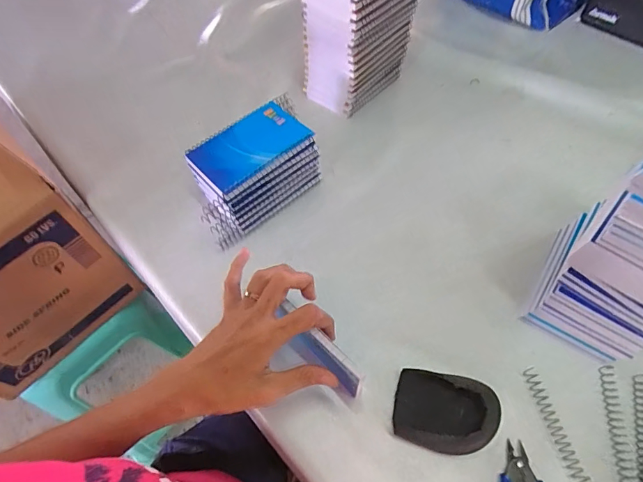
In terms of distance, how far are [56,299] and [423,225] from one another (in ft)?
1.697

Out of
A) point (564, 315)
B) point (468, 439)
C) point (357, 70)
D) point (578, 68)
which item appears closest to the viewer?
point (468, 439)

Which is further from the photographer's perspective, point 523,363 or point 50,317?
point 50,317

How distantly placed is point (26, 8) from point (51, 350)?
782 millimetres

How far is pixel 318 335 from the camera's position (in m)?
0.337

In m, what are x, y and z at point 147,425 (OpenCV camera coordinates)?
(-0.141, 0.149, 0.315)

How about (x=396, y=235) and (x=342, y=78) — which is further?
(x=342, y=78)

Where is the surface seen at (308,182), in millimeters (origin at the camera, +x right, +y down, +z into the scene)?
(-18, -73, 504)

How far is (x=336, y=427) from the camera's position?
0.371 meters

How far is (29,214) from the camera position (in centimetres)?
45.3

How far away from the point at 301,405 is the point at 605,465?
0.260m

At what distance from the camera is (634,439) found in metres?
0.364

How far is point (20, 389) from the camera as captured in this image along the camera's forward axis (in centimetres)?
59.1

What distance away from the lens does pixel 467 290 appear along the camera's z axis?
0.446 metres

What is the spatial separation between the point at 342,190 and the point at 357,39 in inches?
7.01

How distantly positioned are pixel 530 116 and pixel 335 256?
34.0cm

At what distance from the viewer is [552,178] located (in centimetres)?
51.0

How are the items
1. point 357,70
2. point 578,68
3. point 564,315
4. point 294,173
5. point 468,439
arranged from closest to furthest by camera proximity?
point 468,439, point 564,315, point 294,173, point 357,70, point 578,68

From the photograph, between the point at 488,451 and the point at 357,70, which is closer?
the point at 488,451

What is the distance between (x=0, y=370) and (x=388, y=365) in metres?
0.552

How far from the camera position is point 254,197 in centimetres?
44.9

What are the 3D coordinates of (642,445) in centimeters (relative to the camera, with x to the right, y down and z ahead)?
(27.1, 17.3, 36.1)

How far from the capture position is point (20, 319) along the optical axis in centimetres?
52.2
